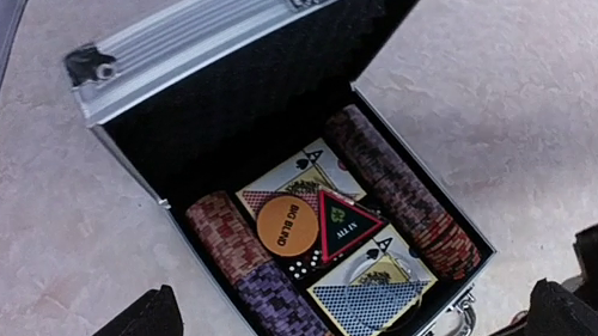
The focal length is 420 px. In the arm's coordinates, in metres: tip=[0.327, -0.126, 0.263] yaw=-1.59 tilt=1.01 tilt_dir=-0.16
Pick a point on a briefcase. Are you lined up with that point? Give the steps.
Briefcase: at (278, 144)
Spot straight below the gripper: (287, 326)
Offset right in the image: about -0.012 m
Offset up in the image: about 0.151 m
Image right, in the arm's axes = (cos(yaw), sin(yaw)) = (cos(-1.59), sin(-1.59)) = (-0.019, -1.000)
Image up, in the arm's axes = (-sin(yaw), cos(yaw)) = (1.000, -0.019)
Move = offset right * image right + offset up * image up = -0.012 * (-0.019, -1.000) + 0.151 * (1.000, -0.019) = (0.151, 0.009) m
New position = tip + move = (0.327, -0.126) + (0.151, 0.009) = (0.478, -0.117) m
Length of the move = sqrt(0.151^2 + 0.009^2) = 0.151 m
Lined up (within 0.02 m)? 0.151 >= 0.02, so no
